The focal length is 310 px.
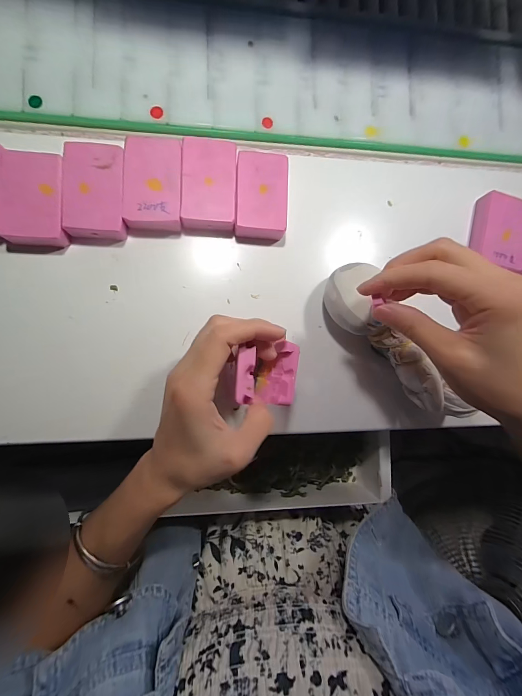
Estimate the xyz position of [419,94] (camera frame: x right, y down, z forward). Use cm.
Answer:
(15.2, -24.3, 29.7)

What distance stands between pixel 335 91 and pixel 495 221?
191mm

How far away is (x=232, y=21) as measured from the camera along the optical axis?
278 mm

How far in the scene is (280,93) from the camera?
279mm

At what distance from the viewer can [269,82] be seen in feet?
0.913

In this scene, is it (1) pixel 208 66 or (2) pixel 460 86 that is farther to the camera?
(2) pixel 460 86

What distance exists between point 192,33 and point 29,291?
26.5cm

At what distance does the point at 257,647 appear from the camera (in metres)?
0.186

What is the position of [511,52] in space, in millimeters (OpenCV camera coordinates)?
(256, -301, 315)

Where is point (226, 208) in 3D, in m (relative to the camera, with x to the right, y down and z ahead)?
(-0.029, -0.116, 0.256)

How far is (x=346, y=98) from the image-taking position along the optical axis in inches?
11.29

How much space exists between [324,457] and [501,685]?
0.657 feet

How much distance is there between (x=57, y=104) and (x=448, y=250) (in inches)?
12.70

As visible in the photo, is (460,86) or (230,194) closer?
(230,194)

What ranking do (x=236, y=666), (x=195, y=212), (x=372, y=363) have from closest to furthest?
(x=236, y=666) → (x=195, y=212) → (x=372, y=363)

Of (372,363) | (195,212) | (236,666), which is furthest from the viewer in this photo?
(372,363)

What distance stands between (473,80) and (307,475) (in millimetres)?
443

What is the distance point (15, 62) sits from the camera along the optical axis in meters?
0.252

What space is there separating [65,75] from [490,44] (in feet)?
1.338

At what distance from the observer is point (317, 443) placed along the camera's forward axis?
35.0 centimetres

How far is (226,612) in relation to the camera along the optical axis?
0.709 ft

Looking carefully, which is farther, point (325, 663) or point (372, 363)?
point (372, 363)

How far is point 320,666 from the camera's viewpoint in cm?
18.0
